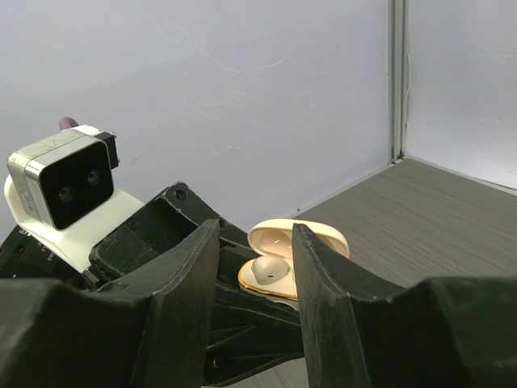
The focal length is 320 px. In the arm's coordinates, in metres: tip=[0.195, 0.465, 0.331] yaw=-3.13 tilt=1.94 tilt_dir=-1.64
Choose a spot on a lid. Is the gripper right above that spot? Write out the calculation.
Lid: pixel (270, 238)
Where the gripper would land: (261, 262)
Gap right in the picture ≈ 0.006 m
Gap up in the picture ≈ 0.011 m
Picture right, in the arm's axes = (cos(yaw), sin(yaw)) = (cos(-3.13), sin(-3.13)) = (-1.000, -0.012)
Picture up, in the arm's axes = (-sin(yaw), cos(yaw)) = (0.012, -1.000)
Move = gap right · picture right + gap up · picture up = 0.006 · (-1.000, -0.012) + 0.011 · (0.012, -1.000) = (-0.006, -0.011) m
New position = tip + move = (0.195, 0.465) + (-0.006, -0.011) = (0.189, 0.454) m
Distance to move = √((-0.006)² + (-0.011)²) = 0.013 m
Lined up (within 0.02 m)? 0.013 < 0.02, so yes
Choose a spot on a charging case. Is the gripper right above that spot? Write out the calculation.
Charging case: pixel (266, 276)
Where the gripper would land: (261, 262)
Gap right in the picture ≈ 0.002 m
Gap up in the picture ≈ -0.006 m
Picture right, in the arm's axes = (cos(yaw), sin(yaw)) = (cos(-3.13), sin(-3.13)) = (-1.000, -0.012)
Picture up, in the arm's axes = (-sin(yaw), cos(yaw)) = (0.012, -1.000)
Move = gap right · picture right + gap up · picture up = 0.002 · (-1.000, -0.012) + (-0.006) · (0.012, -1.000) = (-0.002, 0.006) m
New position = tip + move = (0.195, 0.465) + (-0.002, 0.006) = (0.193, 0.471) m
Distance to move = √((-0.002)² + 0.006²) = 0.006 m
Lined up (within 0.02 m)? 0.006 < 0.02, so yes
